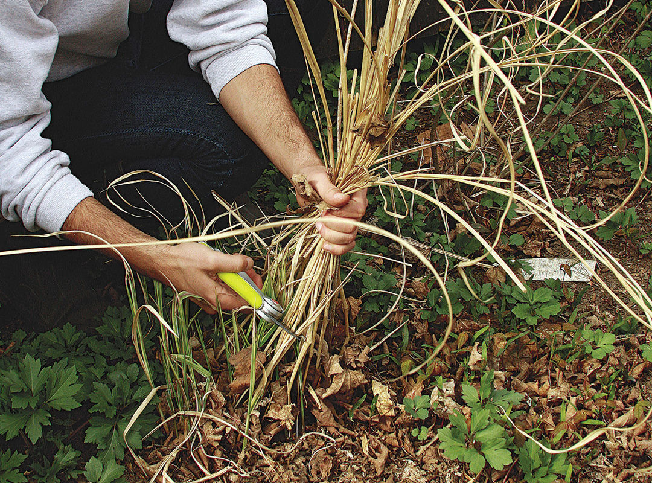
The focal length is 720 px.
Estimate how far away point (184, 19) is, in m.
1.012
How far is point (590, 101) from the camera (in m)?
1.382
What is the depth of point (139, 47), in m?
1.092
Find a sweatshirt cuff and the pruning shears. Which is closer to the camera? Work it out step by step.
Sweatshirt cuff: pixel (236, 65), depth ≈ 100.3 cm
Pruning shears: pixel (257, 299), depth ≈ 85.4 cm
Comparison: 85.4 < 100.3
Closer to the camera: pruning shears
